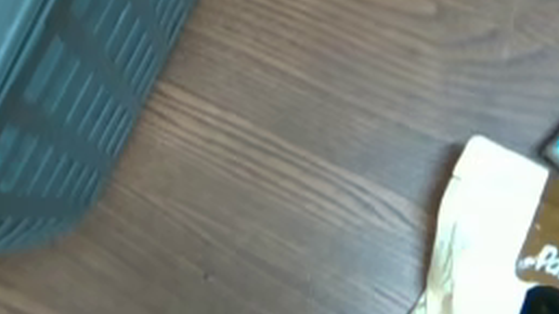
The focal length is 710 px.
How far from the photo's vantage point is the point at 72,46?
9.83 inches

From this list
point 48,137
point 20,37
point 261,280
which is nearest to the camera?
point 20,37

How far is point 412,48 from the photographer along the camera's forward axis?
456mm

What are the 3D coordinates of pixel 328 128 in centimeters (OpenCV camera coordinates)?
(2.9, -1.8, 45.0)

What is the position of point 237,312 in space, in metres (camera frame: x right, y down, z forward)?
(-0.027, 0.092, 0.436)

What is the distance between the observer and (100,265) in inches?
17.42

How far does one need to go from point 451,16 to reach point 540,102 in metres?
0.073

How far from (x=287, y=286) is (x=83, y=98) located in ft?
0.644

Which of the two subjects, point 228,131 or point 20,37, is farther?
point 228,131

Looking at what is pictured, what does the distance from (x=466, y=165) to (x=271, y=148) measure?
0.115 m

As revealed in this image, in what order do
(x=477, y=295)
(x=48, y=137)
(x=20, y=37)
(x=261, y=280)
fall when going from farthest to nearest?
(x=261, y=280)
(x=477, y=295)
(x=48, y=137)
(x=20, y=37)

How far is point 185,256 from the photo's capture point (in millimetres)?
441

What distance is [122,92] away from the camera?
0.353m

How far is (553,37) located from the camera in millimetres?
454

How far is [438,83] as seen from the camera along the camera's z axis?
45.2cm

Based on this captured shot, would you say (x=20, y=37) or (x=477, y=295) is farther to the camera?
(x=477, y=295)

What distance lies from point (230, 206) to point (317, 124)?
0.074 meters

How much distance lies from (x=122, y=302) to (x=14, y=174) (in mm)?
194

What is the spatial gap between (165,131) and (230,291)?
0.107 meters

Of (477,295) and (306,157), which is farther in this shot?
(306,157)

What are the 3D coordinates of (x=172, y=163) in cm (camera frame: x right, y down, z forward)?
(-6.9, 0.4, 45.0)

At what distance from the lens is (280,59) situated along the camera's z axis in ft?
1.501

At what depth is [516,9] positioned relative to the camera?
458 millimetres
